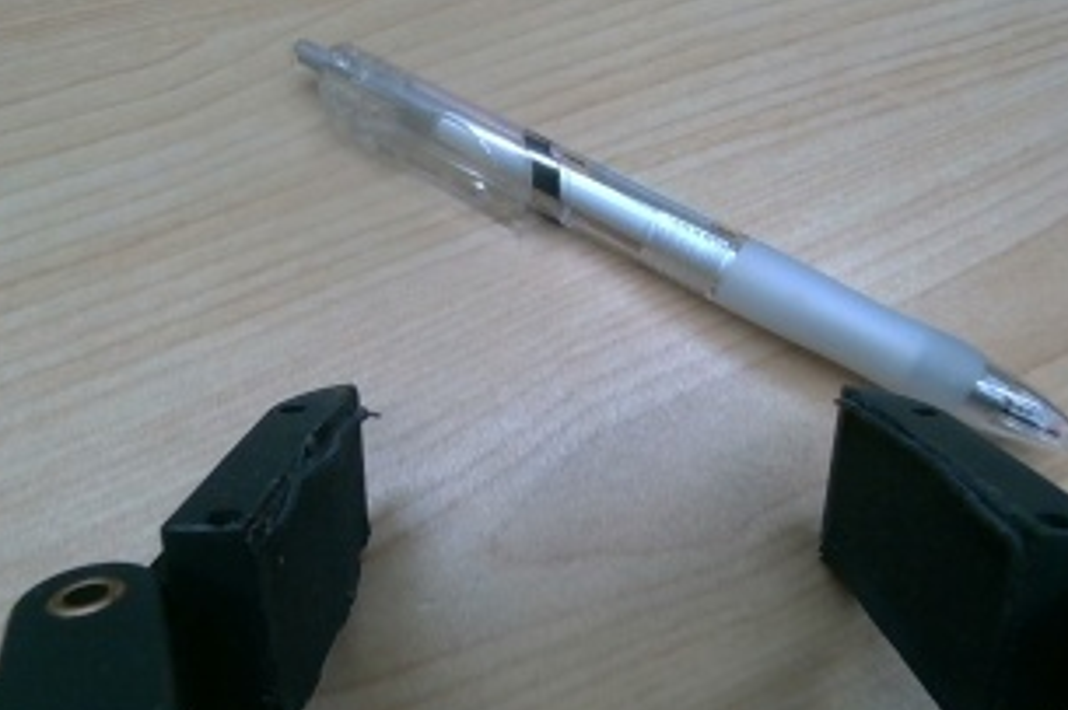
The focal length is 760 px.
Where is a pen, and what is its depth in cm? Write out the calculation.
Position in the image: (519, 176)
Endpoints: (671, 279), (701, 216)
Span in the image = √((701 - 671)² + (279 - 216)²) = 70 px
Actual span ≈ 1.1 cm
Depth = focal length · actual span / span in the image = 760 · 1.1 / 70 = 11.9 cm
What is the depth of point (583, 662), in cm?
9.9
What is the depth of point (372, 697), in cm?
9.7
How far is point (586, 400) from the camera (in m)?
0.118
